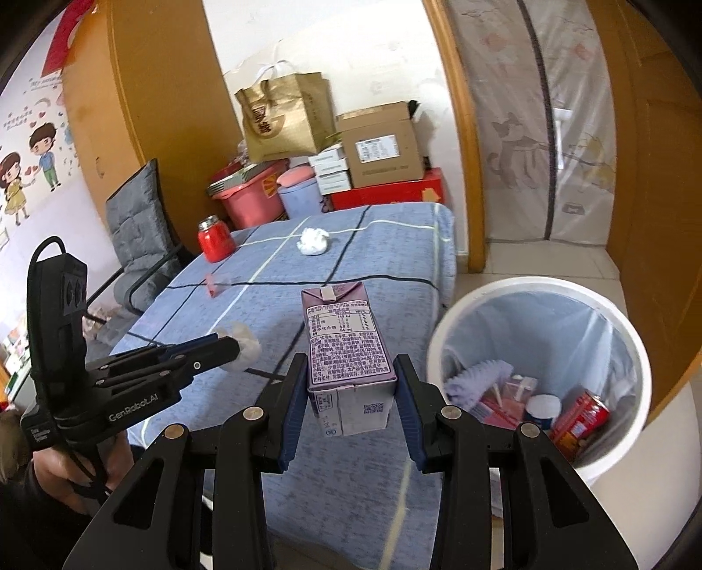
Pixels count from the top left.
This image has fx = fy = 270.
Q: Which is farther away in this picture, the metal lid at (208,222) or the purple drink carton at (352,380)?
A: metal lid
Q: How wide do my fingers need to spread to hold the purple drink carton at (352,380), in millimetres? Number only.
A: 34
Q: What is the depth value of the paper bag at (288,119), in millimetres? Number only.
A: 745
